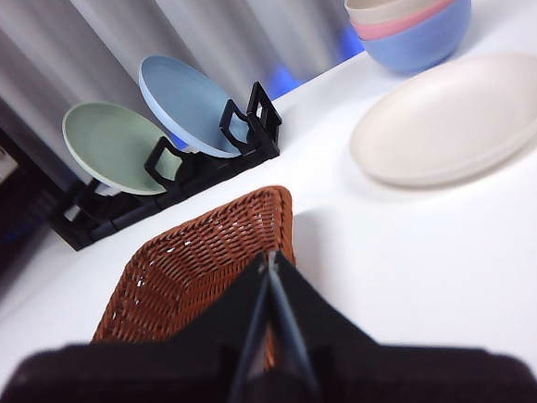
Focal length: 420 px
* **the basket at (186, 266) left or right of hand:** Left
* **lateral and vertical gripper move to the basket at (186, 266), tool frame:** 0.089 meters to the left and 0.175 meters down
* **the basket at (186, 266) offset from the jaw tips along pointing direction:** 0.282 meters
